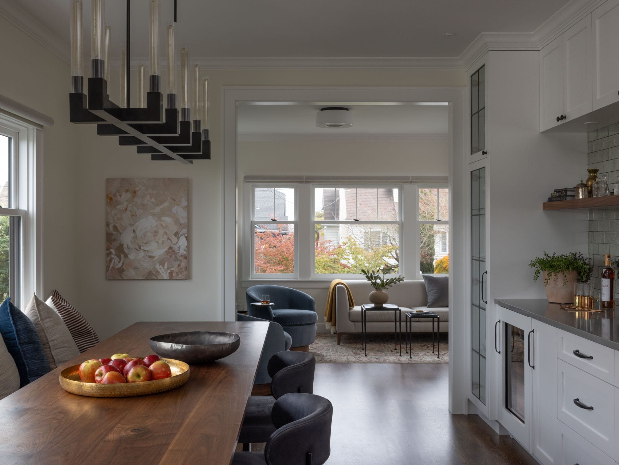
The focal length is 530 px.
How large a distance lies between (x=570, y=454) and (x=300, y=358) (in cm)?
140

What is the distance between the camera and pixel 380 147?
7.53 meters

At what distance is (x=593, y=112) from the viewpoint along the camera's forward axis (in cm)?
302

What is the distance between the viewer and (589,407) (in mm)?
2507

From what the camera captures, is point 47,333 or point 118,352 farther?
point 47,333

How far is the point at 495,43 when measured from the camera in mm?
3637

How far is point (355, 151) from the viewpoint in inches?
296

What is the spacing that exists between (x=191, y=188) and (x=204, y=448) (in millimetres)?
2935

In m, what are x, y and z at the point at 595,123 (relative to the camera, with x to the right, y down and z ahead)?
(1.76, -0.67, 3.37)

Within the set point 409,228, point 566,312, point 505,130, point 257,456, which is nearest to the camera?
point 257,456

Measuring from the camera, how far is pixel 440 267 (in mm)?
7652

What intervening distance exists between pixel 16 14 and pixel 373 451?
11.1 feet

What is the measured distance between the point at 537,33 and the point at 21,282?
3.75 metres

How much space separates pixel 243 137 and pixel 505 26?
4.43 meters

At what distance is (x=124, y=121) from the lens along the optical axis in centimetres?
183

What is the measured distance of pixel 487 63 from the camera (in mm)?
3685

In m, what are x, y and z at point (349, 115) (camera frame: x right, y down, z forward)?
(0.41, -1.21, 5.56)

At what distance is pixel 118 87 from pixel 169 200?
942 mm

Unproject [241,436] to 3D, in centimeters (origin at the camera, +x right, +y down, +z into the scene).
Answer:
(-29, 86, 226)

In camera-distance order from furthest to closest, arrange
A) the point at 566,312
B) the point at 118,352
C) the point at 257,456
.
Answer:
the point at 566,312 > the point at 118,352 > the point at 257,456

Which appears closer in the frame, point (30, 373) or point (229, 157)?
point (30, 373)

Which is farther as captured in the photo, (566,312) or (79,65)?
(566,312)

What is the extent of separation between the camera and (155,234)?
4047 millimetres
